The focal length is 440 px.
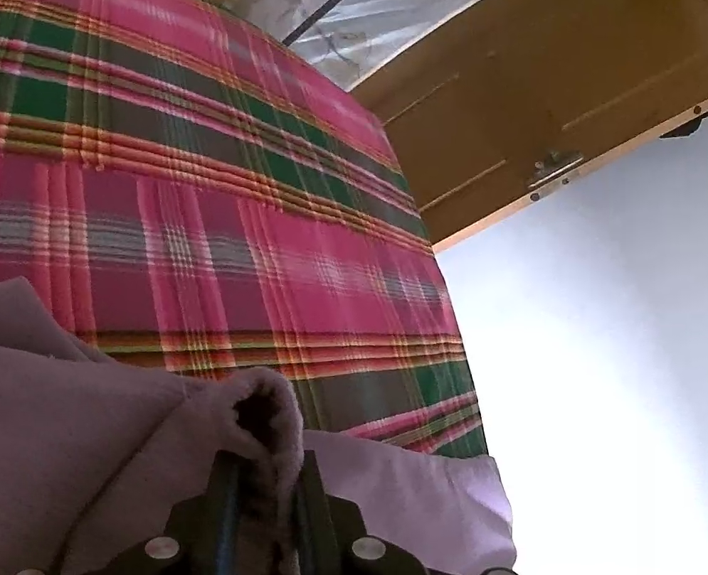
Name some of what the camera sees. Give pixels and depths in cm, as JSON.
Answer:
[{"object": "wooden door", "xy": [557, 83], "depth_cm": 112.6}]

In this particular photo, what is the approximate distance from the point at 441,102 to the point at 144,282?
1471 mm

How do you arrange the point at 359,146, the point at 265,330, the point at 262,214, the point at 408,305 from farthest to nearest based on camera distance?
the point at 359,146, the point at 408,305, the point at 262,214, the point at 265,330

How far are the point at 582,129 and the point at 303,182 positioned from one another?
992 millimetres

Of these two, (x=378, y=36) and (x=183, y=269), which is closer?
(x=183, y=269)

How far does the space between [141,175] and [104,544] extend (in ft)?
0.666

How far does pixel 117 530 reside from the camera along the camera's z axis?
96mm

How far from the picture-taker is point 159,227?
222 millimetres

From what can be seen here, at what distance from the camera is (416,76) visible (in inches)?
63.32

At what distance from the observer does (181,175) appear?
25.5cm

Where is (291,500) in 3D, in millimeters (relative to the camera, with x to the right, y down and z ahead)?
(-14, 50, 94)

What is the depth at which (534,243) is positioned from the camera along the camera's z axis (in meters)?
1.363

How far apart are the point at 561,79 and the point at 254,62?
1096 mm

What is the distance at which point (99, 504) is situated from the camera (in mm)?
99

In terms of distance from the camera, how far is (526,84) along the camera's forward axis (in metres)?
1.210

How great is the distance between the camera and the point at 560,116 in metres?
1.082

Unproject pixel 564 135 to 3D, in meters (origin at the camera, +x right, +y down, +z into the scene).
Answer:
(0.588, -0.425, 1.049)

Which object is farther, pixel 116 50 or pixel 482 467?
pixel 482 467
